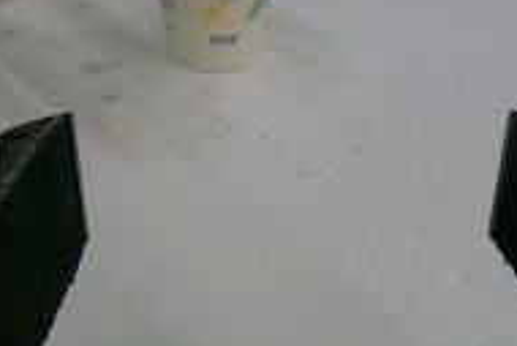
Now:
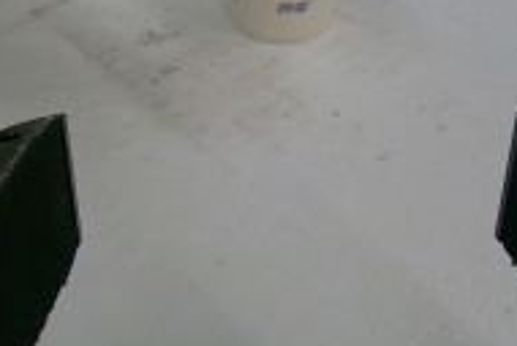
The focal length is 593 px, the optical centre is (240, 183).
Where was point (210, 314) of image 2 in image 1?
[141, 317]
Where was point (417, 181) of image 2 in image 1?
[333, 195]
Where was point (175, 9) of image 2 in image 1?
[117, 40]
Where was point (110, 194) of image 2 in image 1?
hidden
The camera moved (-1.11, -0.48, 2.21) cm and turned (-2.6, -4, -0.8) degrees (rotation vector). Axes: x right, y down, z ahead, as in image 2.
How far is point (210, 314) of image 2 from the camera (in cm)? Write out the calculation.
In image 1: (141, 317)
Lens distortion: small
Corrected for the turn = (141, 317) rotated by (2.6, 4, 0.8) degrees = (182, 287)
Shift in x = 182 - 210 = -28 px
Pixels from centre = 182 - 240 = -58 px
Depth = (focal length * move right - pixels from centre * move ahead) / shift = (593 * (-1.11) - (-58) * 2.21) / (-28) = (-658.23 - (-128.18)) / (-28) = -530.05 / (-28) = 18.9 cm
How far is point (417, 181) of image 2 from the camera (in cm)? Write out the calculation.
In image 1: (333, 195)
Lens distortion: small
Corrected for the turn = (333, 195) rotated by (2.6, 4, 0.8) degrees = (376, 170)
Shift in x = 376 - 417 = -41 px
Pixels from centre = 376 - 240 = 136 px
Depth = (focal length * move right - pixels from centre * move ahead) / shift = (593 * (-1.11) - 136 * 2.21) / (-41) = (-658.23 - 300.56) / (-41) = -958.79 / (-41) = 23.4 cm
